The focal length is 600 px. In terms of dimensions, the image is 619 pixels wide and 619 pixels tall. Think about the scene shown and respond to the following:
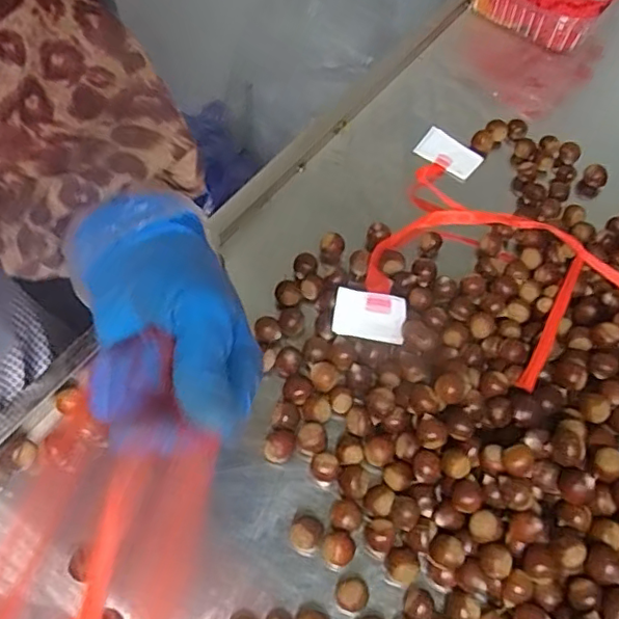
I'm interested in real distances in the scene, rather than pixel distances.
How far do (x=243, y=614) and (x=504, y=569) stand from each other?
17.4 centimetres

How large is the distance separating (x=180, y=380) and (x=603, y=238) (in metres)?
0.467

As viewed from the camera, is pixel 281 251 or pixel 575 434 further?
pixel 281 251

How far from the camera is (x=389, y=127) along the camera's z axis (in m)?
0.613

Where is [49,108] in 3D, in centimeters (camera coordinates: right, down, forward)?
(-12.4, -9.8, 29.3)

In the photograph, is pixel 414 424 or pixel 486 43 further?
pixel 486 43

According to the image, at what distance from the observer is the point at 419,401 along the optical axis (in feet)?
1.490

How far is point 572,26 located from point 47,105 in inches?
23.18

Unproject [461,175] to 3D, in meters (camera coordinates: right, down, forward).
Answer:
(0.158, -0.140, 0.594)

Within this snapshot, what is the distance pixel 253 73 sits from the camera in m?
1.118

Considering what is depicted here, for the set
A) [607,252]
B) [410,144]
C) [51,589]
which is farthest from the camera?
[410,144]

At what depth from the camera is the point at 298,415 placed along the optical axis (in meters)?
0.475

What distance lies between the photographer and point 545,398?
1.434ft

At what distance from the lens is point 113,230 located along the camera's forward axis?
276 mm

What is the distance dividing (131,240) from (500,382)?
306 mm

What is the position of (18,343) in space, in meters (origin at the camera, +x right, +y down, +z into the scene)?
(-0.210, 0.023, 0.459)

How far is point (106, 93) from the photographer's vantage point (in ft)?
1.003

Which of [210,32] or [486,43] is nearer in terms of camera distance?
[486,43]

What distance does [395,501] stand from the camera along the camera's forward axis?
0.435 m

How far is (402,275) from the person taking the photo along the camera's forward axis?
52.0 centimetres

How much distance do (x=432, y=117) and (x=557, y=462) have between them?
1.257 ft

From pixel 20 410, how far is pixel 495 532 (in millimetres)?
361

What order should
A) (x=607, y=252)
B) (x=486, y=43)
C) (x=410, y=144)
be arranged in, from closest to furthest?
(x=607, y=252) < (x=410, y=144) < (x=486, y=43)
